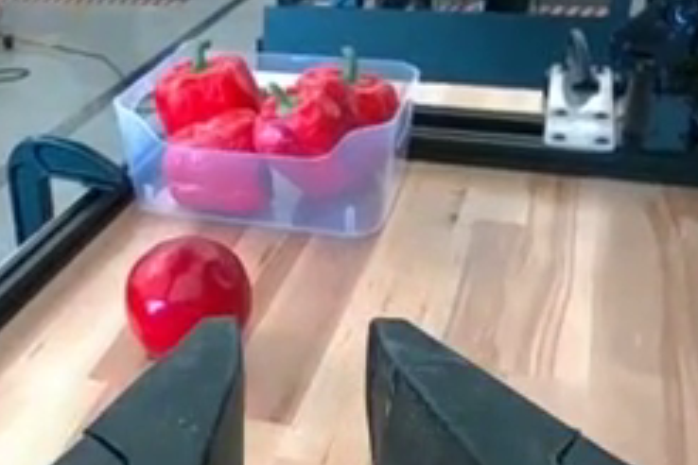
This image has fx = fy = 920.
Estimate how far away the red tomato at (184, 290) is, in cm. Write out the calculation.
True size: about 6.6 cm
Edge pixels: (128, 311), (246, 269)
Size in the image = sqrt((246 - 128)^2 + (311 - 269)^2) = 125 px
Depth = focal length * true size / size in the image = 920 * 6.6 / 125 = 48.6 cm
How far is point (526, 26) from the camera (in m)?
1.405
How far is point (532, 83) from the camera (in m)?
1.384
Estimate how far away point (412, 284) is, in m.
0.556
